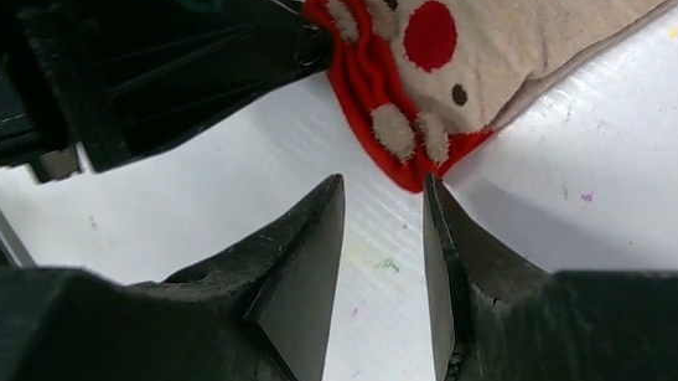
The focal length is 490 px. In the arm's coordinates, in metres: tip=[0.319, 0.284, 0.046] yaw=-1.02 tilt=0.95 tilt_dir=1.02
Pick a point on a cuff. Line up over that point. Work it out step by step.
Cuff: pixel (365, 101)
Going straight down, the gripper lands at: (406, 182)
Gap right in the image: about -0.017 m
Gap up in the image: about 0.027 m
Image right, in the arm's axes = (cos(yaw), sin(yaw)) = (cos(-1.02), sin(-1.02)) = (0.523, -0.852)
Image up, in the arm's axes = (-sin(yaw), cos(yaw)) = (0.852, 0.523)
Move = gap right * image right + gap up * image up = -0.017 * (0.523, -0.852) + 0.027 * (0.852, 0.523) = (0.014, 0.029) m
Goal = tip + move = (0.319, 0.284) + (0.014, 0.029) = (0.333, 0.313) m
Distance to move = sqrt(0.014^2 + 0.029^2) = 0.032 m
Lined up to begin with (within 0.02 m)? 0.032 >= 0.02, so no
